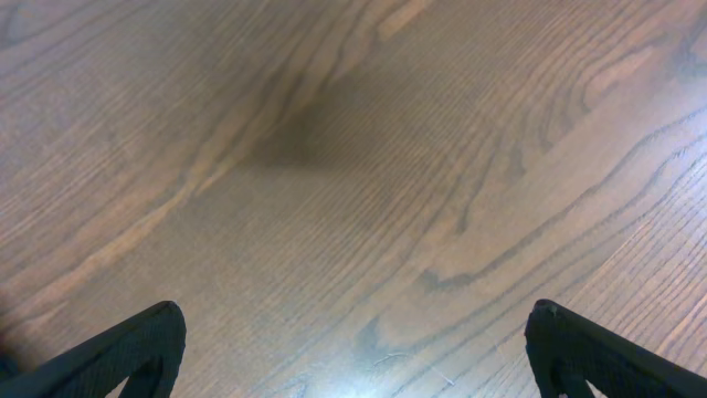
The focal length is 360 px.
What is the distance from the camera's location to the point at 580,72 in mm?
337

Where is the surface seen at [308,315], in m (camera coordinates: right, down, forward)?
(-0.034, 0.098, 0.296)

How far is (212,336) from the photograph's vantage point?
293 millimetres

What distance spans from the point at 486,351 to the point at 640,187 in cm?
19.8

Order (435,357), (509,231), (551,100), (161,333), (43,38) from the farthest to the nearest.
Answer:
(43,38)
(551,100)
(509,231)
(435,357)
(161,333)

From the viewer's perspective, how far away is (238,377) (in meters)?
0.287

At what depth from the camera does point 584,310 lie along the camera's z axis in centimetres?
29.2

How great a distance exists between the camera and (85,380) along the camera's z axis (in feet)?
0.210

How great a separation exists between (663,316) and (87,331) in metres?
0.475

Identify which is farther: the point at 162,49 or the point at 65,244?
the point at 162,49

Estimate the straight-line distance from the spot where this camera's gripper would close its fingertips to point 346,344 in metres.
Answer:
0.213

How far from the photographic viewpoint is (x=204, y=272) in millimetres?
305

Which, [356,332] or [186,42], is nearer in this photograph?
[356,332]

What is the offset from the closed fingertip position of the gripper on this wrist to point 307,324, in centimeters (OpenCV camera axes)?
(-3.5, 7.0, 19.9)

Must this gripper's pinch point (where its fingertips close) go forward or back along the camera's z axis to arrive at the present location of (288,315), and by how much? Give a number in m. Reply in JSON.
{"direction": "forward", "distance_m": 0.201}

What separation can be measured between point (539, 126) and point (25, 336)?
480mm

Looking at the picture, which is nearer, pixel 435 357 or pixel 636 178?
pixel 435 357

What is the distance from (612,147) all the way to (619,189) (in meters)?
0.039

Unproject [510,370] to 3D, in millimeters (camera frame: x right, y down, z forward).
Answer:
(128, 138, 284)

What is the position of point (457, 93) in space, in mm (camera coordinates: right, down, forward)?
(101, -97, 336)

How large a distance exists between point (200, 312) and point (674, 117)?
17.93 inches

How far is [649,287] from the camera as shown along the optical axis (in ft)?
0.967

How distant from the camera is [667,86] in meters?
0.332

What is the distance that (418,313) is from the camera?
294 millimetres

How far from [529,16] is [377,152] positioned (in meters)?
0.208

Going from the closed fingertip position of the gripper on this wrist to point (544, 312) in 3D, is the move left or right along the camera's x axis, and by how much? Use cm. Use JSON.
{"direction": "right", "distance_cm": 4.7}

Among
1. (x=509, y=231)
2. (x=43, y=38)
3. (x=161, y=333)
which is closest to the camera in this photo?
(x=161, y=333)
